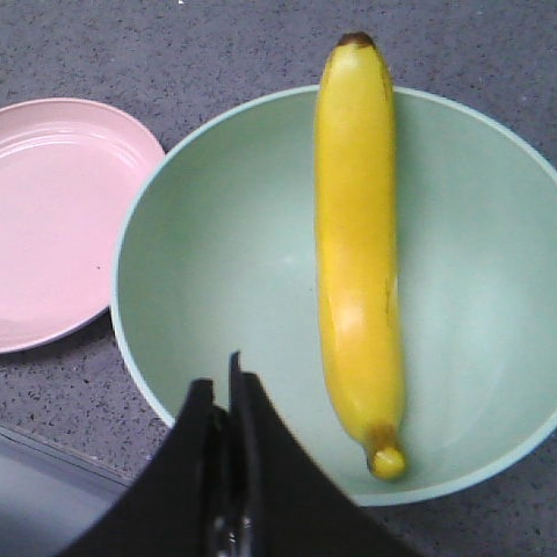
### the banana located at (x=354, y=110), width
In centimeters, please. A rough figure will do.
4cm.

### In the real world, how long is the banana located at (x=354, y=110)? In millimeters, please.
184mm.

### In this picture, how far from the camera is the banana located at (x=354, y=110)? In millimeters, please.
258mm.

